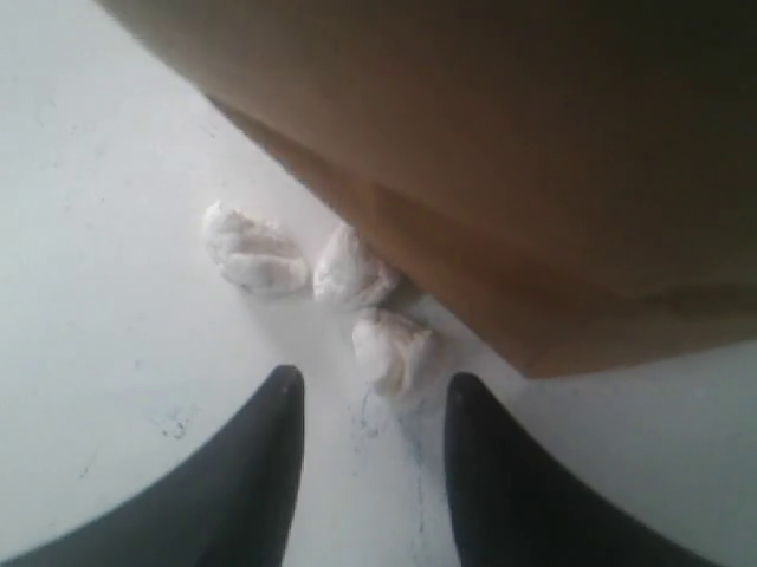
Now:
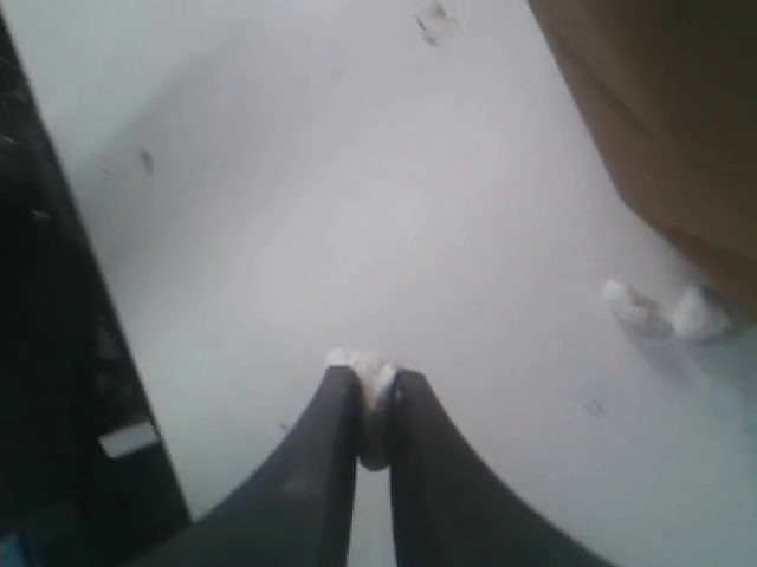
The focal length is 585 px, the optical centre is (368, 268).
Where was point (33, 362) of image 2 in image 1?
out of view
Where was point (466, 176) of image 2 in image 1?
out of view
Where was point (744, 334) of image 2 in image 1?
[416, 298]
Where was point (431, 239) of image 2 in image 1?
out of view
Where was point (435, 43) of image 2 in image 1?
out of view
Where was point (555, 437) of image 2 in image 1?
[110, 485]
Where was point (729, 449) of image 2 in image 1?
[380, 491]
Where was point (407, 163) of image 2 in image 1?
out of view
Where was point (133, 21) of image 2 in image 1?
out of view
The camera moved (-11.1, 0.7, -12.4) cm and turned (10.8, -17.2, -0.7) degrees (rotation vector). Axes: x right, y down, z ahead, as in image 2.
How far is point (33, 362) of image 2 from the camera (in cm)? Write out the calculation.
Match in image 1: out of view, so can't triangulate
Estimated depth ~ 43.5 cm
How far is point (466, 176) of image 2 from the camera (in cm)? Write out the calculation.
Match in image 1: out of view, so can't triangulate
Estimated depth ~ 32.7 cm
